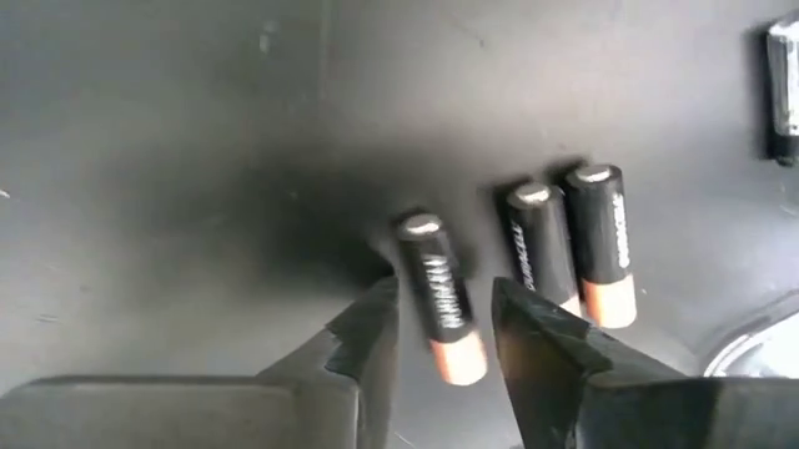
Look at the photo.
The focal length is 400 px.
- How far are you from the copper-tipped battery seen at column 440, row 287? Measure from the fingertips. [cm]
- 0.5 cm
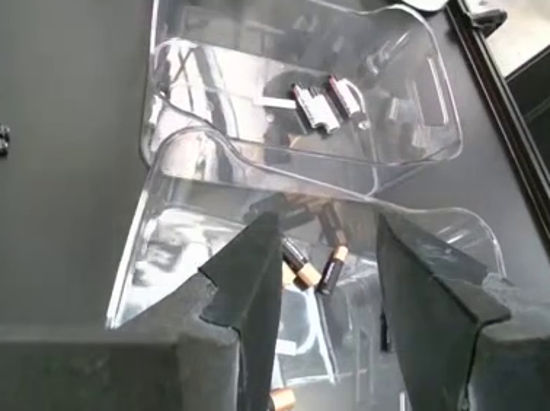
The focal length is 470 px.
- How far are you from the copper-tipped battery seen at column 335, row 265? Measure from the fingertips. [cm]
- 28.0 cm
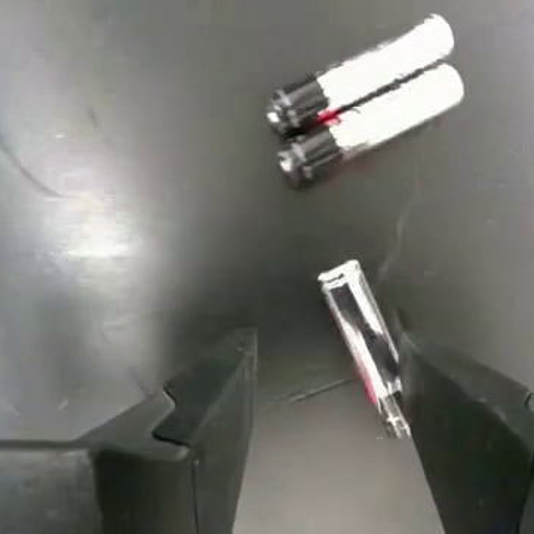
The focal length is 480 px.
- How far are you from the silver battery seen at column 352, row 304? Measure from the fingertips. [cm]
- 1.7 cm
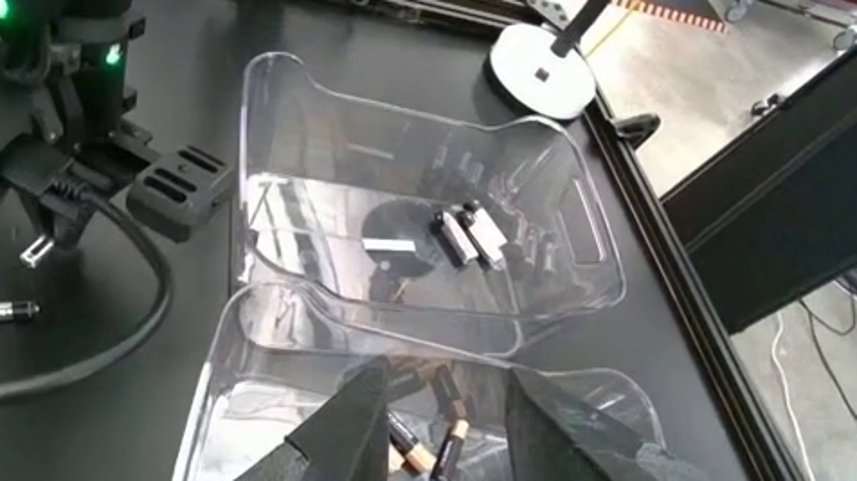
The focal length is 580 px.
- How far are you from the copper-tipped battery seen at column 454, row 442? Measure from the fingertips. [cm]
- 28.0 cm
